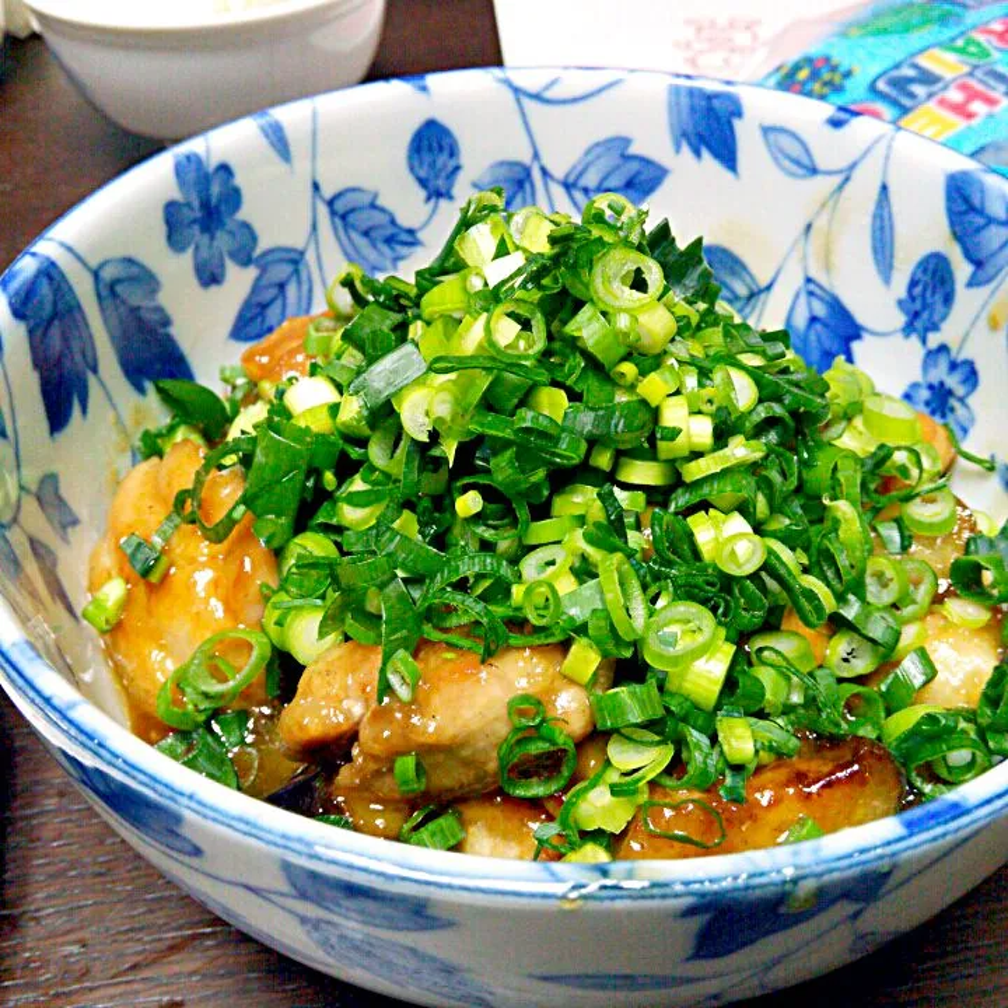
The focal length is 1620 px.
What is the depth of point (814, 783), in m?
0.22
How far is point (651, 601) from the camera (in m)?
0.23
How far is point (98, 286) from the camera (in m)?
0.29
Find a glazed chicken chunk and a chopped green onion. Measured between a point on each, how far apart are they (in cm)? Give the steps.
Glazed chicken chunk: at (431, 716), depth ≈ 22.5 cm
Chopped green onion: at (210, 679), depth ≈ 24.7 cm
Offset in the image plane ≈ 3.5 cm
Depth offset = 24.7 − 22.5 = 2.2 cm
Total distance = √(offset in the image plane² + depth offset²) = √(3.5² + 2.2²) = 4.1 cm
